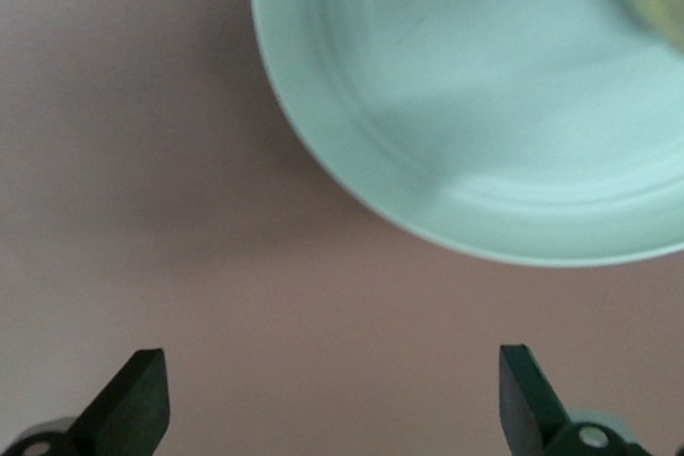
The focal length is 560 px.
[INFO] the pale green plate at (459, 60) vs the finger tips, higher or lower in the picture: higher
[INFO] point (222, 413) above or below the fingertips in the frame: below
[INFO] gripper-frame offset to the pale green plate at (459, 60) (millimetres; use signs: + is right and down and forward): (47, -88, 75)
